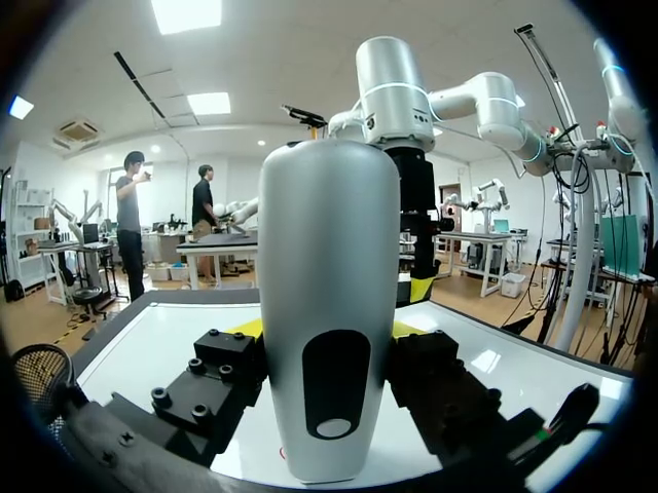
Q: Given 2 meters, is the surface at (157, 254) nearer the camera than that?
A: no
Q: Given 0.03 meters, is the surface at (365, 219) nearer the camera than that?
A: no
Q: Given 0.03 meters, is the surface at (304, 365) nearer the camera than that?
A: no
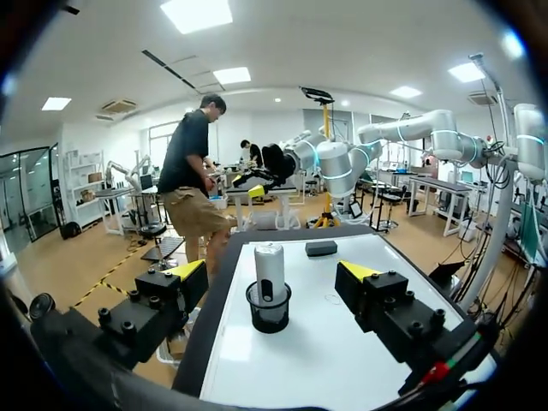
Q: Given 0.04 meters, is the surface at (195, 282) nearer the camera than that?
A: no
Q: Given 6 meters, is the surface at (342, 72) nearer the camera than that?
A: yes
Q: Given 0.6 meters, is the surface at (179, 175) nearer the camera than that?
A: no
